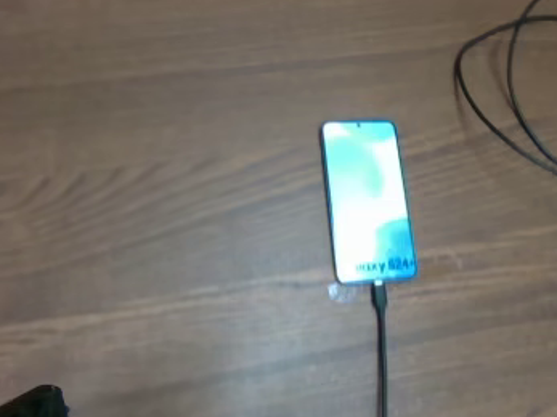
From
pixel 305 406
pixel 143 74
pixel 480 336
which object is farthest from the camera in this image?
pixel 143 74

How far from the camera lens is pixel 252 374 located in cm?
43.2

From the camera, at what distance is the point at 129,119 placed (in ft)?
1.620

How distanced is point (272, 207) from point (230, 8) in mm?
217

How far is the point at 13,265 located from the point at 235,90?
24.8 centimetres

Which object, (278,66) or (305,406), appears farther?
(278,66)

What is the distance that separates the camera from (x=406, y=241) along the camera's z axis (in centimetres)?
47.5

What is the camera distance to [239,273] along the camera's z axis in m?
0.458

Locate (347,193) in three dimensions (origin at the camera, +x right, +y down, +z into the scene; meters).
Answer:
(0.065, -0.014, 0.484)

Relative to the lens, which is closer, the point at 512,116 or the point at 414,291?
the point at 414,291

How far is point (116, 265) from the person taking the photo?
0.450m

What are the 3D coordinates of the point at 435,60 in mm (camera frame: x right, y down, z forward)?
(169, -159, 554)

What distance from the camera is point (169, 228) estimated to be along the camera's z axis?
1.525ft

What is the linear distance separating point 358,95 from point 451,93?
0.102 metres

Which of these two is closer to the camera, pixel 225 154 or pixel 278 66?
pixel 225 154

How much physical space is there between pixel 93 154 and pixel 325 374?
11.01 inches

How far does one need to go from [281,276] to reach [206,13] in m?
0.278

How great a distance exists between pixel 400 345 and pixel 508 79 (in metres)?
0.317

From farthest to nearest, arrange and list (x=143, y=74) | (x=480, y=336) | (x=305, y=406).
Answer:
(x=143, y=74)
(x=480, y=336)
(x=305, y=406)

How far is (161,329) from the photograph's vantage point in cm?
43.6

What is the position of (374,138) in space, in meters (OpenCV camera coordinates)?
(0.094, -0.068, 0.505)

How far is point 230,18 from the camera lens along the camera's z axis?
1.778 ft

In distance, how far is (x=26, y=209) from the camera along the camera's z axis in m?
0.457
